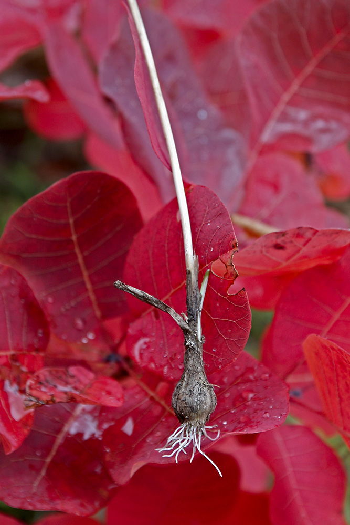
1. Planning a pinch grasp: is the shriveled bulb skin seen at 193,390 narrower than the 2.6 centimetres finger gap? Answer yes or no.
Yes
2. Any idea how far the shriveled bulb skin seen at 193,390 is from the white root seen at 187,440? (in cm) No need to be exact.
Approx. 2 centimetres
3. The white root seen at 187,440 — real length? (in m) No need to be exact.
Approx. 0.02 metres
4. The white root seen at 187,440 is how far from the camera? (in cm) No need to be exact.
Approx. 23 centimetres
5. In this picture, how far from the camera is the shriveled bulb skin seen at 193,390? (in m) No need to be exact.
Approx. 0.23 metres
